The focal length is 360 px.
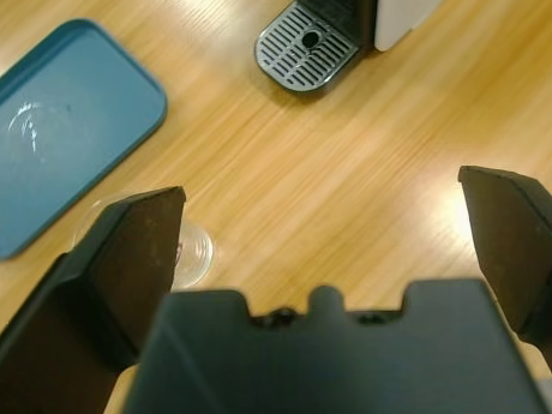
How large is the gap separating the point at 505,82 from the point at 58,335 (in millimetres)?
382

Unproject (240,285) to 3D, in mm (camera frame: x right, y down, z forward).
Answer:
(-31, 69, 323)

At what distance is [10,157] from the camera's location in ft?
1.301

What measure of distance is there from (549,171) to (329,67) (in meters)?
0.219

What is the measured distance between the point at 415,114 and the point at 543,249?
0.924 feet

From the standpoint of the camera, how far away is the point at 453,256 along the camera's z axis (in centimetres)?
29.1

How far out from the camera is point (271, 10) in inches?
15.04

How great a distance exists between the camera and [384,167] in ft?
1.050

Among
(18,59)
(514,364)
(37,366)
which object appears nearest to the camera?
(514,364)

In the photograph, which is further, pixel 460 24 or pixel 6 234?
pixel 6 234

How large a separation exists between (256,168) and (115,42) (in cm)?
20.4

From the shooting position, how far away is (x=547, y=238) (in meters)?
0.070

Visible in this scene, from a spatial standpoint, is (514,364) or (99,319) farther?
(99,319)

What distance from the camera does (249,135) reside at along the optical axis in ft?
1.164

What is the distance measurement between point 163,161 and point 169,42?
0.133 m

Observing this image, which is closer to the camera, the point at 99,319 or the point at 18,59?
the point at 99,319

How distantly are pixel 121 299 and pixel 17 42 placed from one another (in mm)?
476

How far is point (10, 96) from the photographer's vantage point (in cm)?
41.4

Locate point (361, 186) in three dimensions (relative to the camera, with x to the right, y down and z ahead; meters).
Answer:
(0.079, -0.019, 0.320)

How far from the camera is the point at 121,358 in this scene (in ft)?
0.293

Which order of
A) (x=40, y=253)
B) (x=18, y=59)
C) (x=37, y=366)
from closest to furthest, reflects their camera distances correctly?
1. (x=37, y=366)
2. (x=40, y=253)
3. (x=18, y=59)

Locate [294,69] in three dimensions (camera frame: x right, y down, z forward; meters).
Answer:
(0.018, -0.128, 0.332)

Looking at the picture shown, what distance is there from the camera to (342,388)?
43mm
